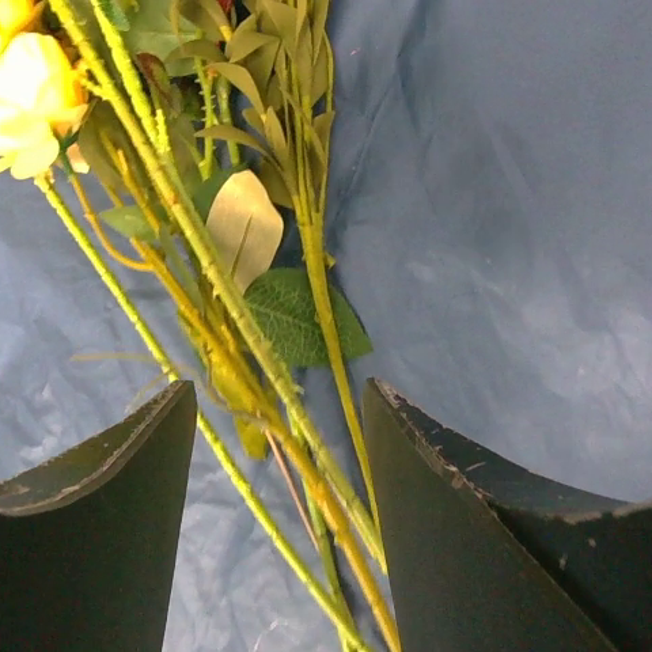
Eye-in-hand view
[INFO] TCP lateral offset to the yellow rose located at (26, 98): left by 9.1 cm
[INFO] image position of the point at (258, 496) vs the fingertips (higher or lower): lower
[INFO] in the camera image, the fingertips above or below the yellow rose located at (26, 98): below
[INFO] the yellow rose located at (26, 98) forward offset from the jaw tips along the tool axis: 10.4 cm
